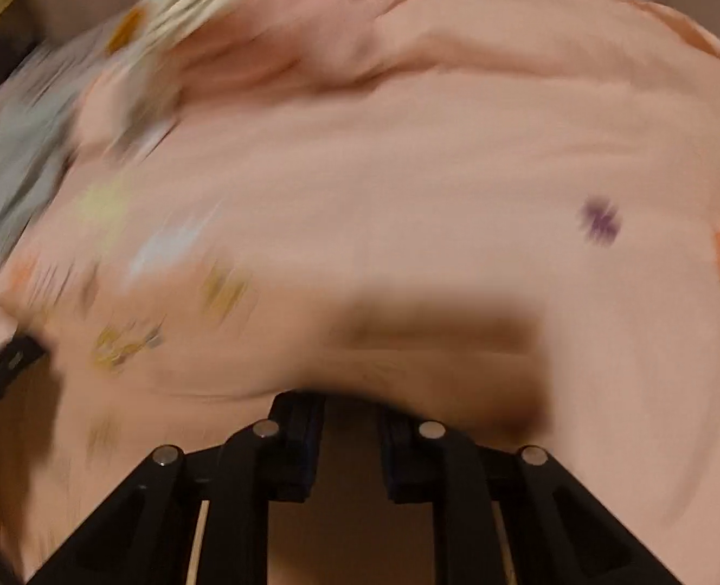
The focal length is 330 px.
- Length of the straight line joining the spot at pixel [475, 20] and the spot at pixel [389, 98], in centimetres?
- roughly 11.4 cm
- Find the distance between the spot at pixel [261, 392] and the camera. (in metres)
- roughly 0.129 m
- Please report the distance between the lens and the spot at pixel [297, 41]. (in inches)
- roughly 6.2 in
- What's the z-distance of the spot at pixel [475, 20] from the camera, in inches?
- roughly 7.2 in
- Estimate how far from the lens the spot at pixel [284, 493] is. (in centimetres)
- roughly 6.8 cm
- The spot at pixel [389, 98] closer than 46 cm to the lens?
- yes
